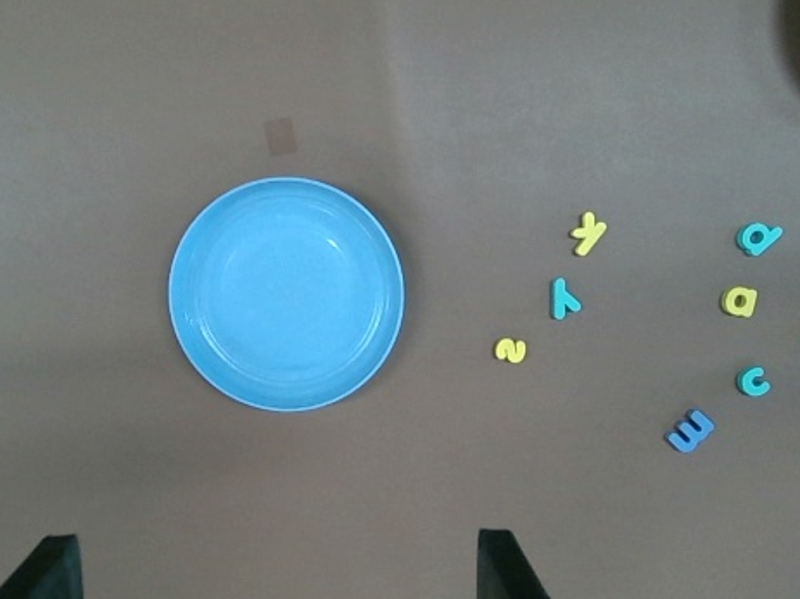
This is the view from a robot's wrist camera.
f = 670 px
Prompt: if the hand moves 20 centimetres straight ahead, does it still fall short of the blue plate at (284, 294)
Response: Yep

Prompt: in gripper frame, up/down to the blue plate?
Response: Up 2.4 centimetres

